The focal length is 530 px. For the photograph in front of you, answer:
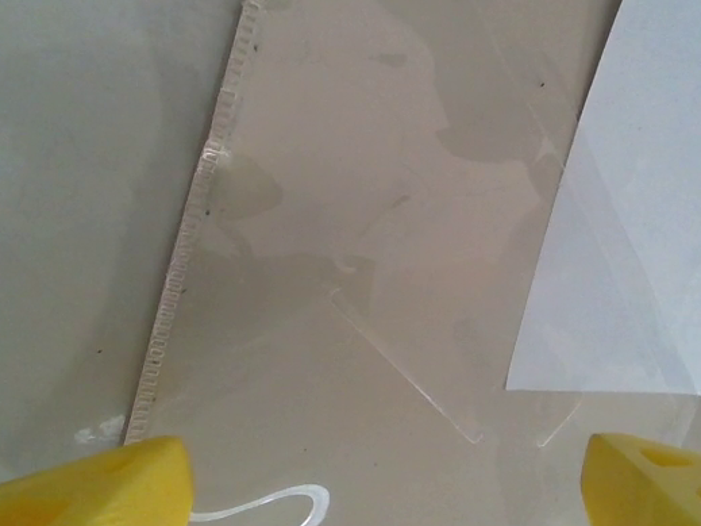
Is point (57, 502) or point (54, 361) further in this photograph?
point (54, 361)

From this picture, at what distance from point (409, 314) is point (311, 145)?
0.05m

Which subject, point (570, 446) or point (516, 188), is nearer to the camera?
point (516, 188)

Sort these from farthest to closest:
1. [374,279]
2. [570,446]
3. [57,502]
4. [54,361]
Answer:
1. [570,446]
2. [374,279]
3. [54,361]
4. [57,502]

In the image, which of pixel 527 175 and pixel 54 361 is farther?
pixel 527 175

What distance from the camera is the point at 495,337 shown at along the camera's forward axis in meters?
0.14

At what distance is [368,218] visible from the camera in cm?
12.0

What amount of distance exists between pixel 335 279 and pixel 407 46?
0.174ft

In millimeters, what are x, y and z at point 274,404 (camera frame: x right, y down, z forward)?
(-17, 33, 123)

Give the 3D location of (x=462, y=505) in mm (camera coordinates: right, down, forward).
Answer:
(33, 72, 155)

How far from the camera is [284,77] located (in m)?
0.11

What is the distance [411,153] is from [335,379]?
5.6 centimetres

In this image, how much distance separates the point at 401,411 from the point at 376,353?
19 mm

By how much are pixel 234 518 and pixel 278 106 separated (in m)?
0.10

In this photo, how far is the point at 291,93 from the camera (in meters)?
0.11

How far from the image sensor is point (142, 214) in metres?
0.10

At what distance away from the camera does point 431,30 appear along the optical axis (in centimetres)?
11.5

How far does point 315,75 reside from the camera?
0.11 m

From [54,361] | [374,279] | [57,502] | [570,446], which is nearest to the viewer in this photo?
[57,502]

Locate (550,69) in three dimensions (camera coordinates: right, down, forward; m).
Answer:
(0.050, -0.048, 0.129)

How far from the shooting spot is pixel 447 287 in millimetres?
133

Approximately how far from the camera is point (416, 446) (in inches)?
5.63

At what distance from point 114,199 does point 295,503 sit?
0.275 ft
